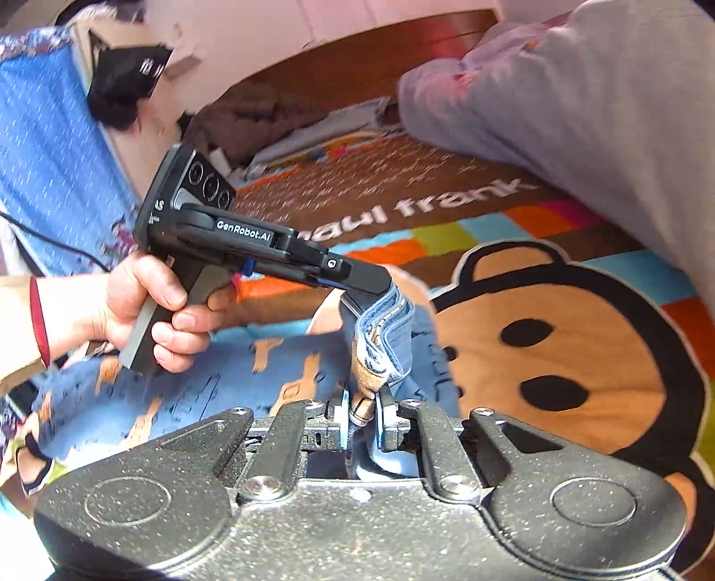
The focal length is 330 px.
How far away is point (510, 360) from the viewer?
0.726 ft

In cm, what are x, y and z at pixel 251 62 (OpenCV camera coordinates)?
(-64.3, -142.4, 147.7)

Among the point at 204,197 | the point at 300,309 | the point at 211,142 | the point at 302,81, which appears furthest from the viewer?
the point at 302,81

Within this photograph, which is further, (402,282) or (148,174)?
(148,174)

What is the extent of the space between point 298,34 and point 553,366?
204.0cm

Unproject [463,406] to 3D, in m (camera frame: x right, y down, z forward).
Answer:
(0.066, 0.065, 0.206)

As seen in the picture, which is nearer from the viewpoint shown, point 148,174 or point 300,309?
point 300,309

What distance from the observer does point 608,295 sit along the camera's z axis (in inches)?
8.92

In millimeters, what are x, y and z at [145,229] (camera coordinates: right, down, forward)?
(-154, -56, 196)

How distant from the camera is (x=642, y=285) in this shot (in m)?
0.21

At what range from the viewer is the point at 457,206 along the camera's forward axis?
1.478 ft

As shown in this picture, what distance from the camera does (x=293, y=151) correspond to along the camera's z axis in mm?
1369

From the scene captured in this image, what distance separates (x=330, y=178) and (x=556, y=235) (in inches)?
26.49

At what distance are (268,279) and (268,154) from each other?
3.834ft

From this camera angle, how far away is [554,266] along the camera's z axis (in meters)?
0.28

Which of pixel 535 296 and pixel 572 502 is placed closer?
pixel 572 502

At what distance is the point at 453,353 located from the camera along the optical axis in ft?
0.80

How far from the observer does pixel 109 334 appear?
223mm

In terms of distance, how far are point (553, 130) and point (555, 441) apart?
350 millimetres

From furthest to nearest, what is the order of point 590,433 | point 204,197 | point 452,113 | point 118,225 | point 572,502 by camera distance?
point 118,225 → point 452,113 → point 204,197 → point 590,433 → point 572,502

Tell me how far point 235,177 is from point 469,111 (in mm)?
1189

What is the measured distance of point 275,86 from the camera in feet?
4.87

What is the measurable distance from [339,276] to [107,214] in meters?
1.27
